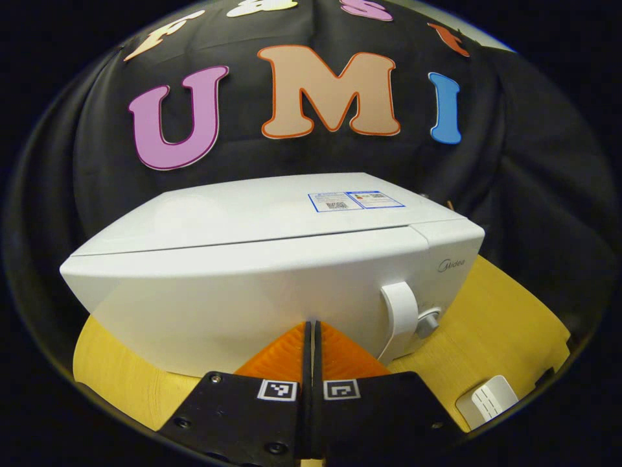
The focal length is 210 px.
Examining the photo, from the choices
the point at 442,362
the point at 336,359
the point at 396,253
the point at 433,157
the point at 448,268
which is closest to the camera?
the point at 336,359

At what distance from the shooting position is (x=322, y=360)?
9.2 cm

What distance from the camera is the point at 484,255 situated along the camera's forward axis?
2.290 feet

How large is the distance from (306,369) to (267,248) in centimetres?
8.0

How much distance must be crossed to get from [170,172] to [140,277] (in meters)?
0.438

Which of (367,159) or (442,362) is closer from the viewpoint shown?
(442,362)

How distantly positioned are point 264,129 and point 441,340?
1.891 ft

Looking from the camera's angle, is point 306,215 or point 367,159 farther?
point 367,159

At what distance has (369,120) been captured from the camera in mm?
415

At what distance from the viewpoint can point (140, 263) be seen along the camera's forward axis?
10.2 cm

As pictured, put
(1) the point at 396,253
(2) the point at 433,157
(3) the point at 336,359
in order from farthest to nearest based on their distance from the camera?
(2) the point at 433,157, (1) the point at 396,253, (3) the point at 336,359

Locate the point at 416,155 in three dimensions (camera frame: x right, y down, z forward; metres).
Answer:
(0.285, -0.241, 0.476)

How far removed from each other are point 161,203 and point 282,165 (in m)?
0.292

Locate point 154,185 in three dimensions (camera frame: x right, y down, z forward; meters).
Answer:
(-0.403, -0.145, 0.409)

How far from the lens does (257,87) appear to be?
34.3 centimetres

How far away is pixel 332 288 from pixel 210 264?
7.4 centimetres

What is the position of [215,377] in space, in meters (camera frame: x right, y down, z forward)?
(-0.043, 0.073, 0.064)

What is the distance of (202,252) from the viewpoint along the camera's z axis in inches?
4.52

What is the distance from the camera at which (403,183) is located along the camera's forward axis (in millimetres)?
513

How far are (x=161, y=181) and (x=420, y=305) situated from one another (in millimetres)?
584

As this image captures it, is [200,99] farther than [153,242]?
Yes

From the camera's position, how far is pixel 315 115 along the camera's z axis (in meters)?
0.395

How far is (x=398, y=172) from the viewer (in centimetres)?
49.5
